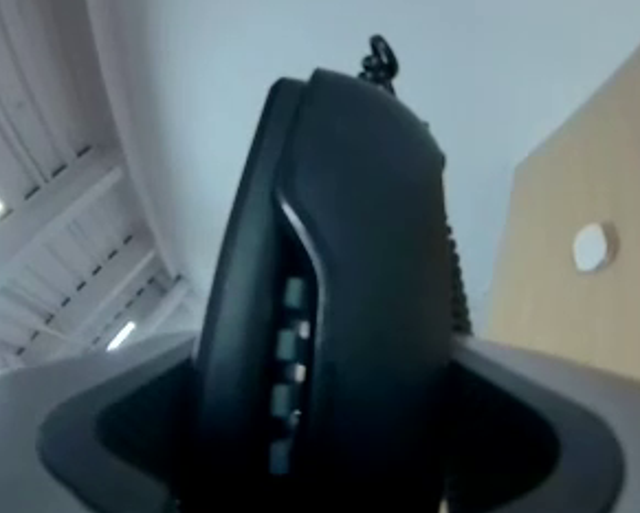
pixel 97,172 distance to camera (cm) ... 177
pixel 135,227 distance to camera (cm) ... 294
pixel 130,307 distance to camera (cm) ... 373
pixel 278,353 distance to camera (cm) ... 9
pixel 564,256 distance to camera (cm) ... 42
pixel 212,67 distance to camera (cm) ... 98
